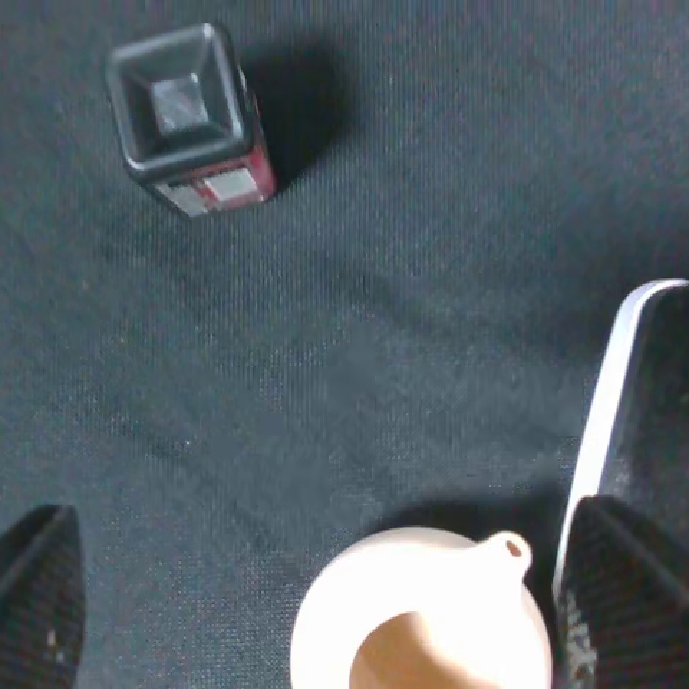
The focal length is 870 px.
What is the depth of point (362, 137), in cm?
33.8
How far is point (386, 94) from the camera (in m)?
0.338
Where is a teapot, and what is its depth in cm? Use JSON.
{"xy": [428, 632], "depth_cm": 32.1}
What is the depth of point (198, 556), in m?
0.339
